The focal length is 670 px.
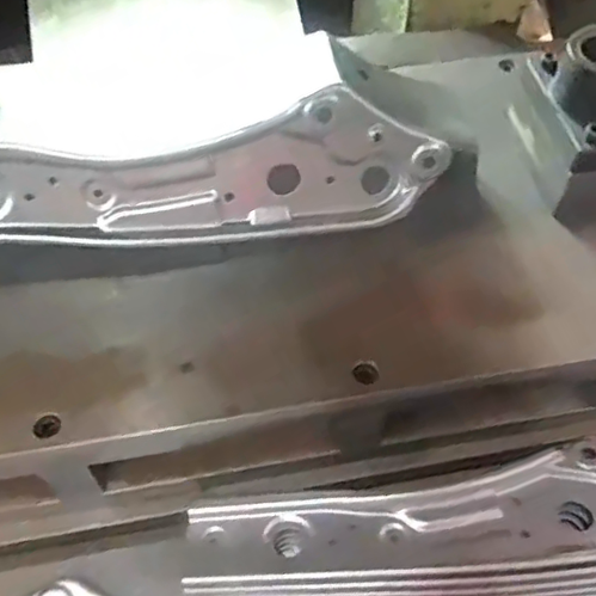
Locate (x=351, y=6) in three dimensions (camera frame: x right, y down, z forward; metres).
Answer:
(0.092, -0.493, 1.210)

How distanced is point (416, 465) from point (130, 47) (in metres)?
0.835

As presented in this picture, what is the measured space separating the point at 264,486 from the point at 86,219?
0.899 ft

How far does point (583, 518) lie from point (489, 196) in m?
0.292

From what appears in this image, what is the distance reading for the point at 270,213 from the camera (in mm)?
561

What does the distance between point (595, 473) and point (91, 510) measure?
43.0cm

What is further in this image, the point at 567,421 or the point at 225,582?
the point at 567,421

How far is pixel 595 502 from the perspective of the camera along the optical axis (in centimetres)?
52.7

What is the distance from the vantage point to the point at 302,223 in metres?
0.568

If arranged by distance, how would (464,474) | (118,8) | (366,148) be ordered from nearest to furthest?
1. (366,148)
2. (464,474)
3. (118,8)

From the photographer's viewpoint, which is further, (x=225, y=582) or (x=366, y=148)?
(x=366, y=148)

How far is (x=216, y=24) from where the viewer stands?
1183 mm

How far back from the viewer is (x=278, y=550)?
1.698 feet

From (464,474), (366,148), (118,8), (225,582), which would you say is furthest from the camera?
(118,8)

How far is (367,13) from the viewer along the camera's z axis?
3.857 ft

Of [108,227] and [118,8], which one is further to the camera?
[118,8]

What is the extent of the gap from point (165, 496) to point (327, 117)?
0.348 meters

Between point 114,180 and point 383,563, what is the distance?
1.186 ft

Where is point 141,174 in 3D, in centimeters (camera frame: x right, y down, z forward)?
(-11.8, -9.1, 52.0)

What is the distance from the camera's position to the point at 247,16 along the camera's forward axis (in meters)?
1.199

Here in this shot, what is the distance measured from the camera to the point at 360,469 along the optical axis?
62.1 centimetres

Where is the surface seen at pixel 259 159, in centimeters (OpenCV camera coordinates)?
(-3.0, -10.6, 53.9)

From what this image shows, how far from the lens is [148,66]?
3.610 feet
